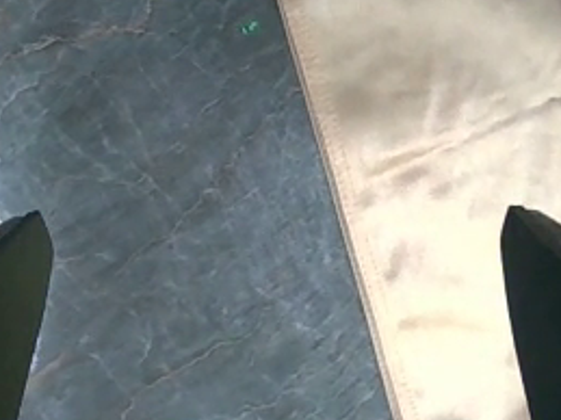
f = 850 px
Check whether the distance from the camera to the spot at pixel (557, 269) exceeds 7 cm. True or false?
true
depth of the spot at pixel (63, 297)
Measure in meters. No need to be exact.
0.33
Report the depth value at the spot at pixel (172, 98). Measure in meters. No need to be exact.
0.32
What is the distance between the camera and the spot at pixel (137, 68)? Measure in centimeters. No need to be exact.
31
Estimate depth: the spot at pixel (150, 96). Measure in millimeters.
316
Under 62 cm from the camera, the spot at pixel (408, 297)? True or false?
true
